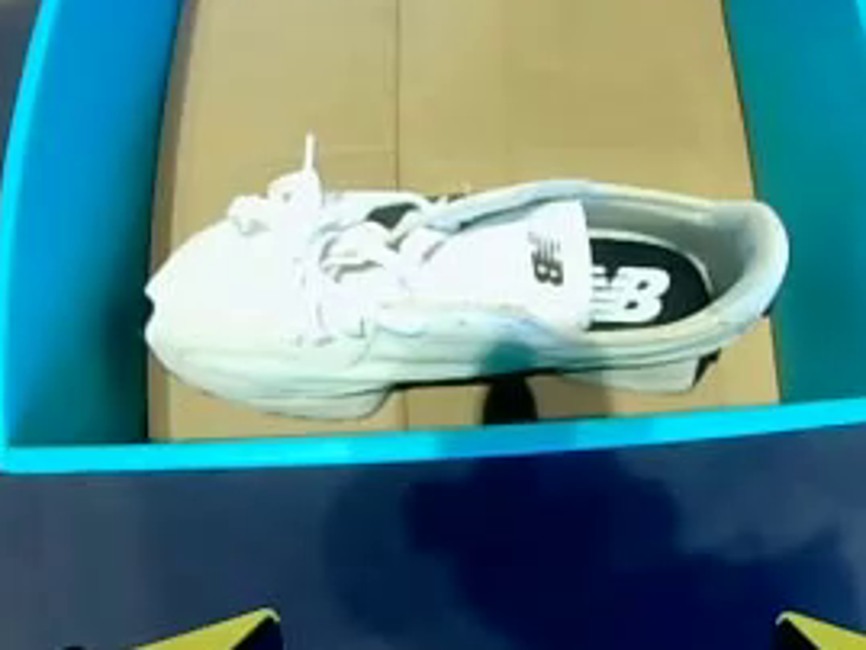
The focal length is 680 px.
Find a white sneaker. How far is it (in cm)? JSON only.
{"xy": [310, 304], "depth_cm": 26.1}
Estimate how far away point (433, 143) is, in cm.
36.0
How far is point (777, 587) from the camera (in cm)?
36.9
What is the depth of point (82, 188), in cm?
25.4
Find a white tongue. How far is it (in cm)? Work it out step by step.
Pixel: (526, 262)
Endpoints: (426, 265), (590, 265)
Apparent size = 590 - 426 = 164 px
Real size: about 6.3 cm
Distance = focal length * real size / apparent size = 680 * 6.3 / 164 = 26.1 cm
